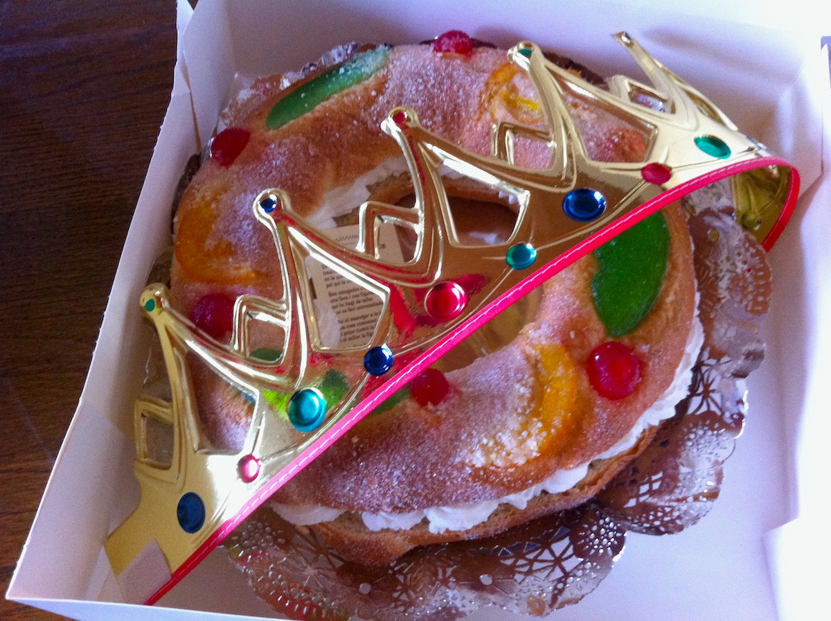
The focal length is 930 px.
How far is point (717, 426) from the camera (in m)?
0.411
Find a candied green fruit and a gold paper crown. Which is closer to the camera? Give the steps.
Candied green fruit: pixel (630, 274), depth ~ 40.5 cm
Gold paper crown: pixel (410, 292), depth ~ 36.2 cm
Depths: 36.2 < 40.5
Answer: gold paper crown
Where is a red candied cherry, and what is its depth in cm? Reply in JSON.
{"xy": [614, 370], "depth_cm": 39.1}
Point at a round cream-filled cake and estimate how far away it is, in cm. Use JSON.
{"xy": [457, 407], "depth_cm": 39.8}
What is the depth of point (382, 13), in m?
0.507
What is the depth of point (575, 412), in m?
0.390
